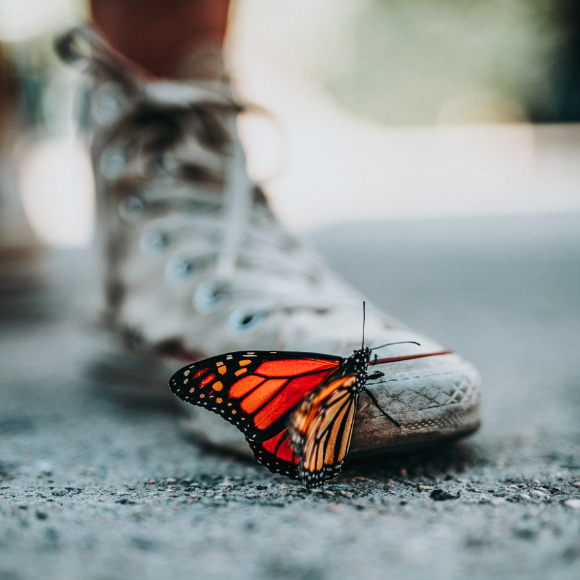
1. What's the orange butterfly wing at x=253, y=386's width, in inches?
1.0 in
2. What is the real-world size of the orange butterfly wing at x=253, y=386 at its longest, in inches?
1.8 in
